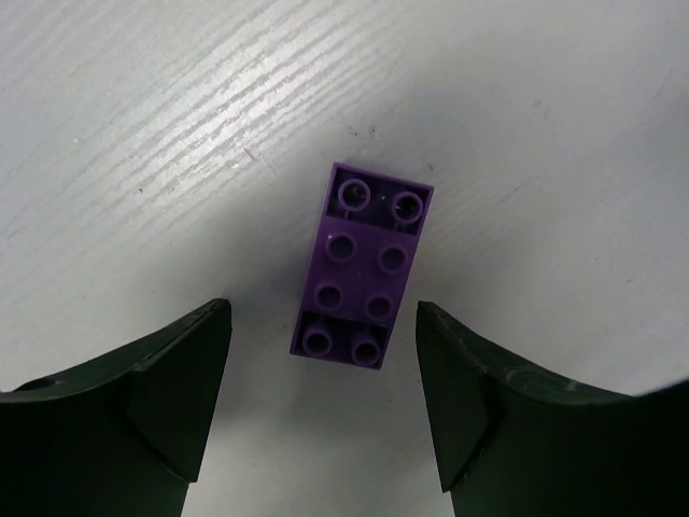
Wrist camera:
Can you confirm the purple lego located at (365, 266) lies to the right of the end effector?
Yes

